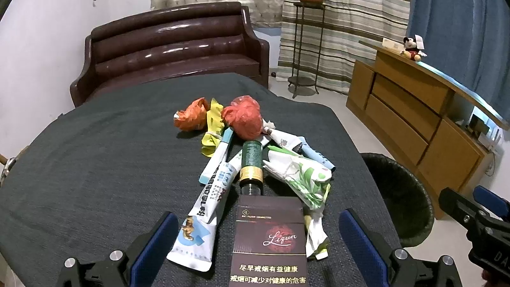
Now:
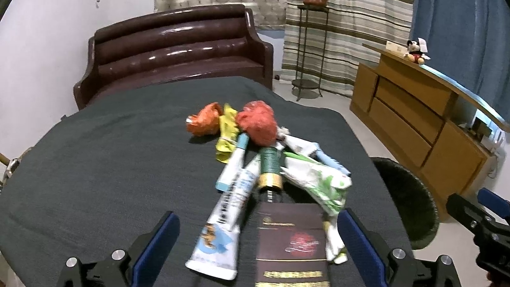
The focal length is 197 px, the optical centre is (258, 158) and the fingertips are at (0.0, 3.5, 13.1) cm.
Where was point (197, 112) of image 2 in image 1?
[185, 107]
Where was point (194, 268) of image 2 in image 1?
[174, 259]
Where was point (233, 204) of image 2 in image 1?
[211, 197]
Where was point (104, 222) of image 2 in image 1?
[101, 219]
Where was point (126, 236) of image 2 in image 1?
[121, 232]
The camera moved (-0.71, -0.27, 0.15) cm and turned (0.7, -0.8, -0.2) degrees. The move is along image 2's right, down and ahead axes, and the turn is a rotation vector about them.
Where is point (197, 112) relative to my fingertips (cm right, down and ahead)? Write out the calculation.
In image 1: (185, 107)
Lens distortion: small
With the camera's turn undone = (185, 107) rotated by (-0.7, 0.8, 0.2) degrees = (189, 110)
Parallax in x = 189 - 197 = -8 px, too small to triangulate
Depth by eye ~ 34.2 cm
Right of the camera ~ -11.1 cm
Down from the camera ~ -8.5 cm
From the fingertips = (right, down, depth) - fingertips = (-11.1, -8.5, 34.2) - (0.0, 3.5, 13.1) = (-11.1, -12.0, 21.1) cm
Between the fingers? no
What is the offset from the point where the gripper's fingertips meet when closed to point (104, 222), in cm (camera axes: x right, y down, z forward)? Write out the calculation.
In image 1: (101, 219)
Lens distortion: too large to triangulate
Depth by eye ~ 15.2 cm
Right of the camera ~ -16.3 cm
Down from the camera ~ 6.7 cm
From the fingertips = (right, down, depth) - fingertips = (-16.3, 6.7, 15.2) - (0.0, 3.5, 13.1) = (-16.3, 3.2, 2.1) cm
Between the fingers? no
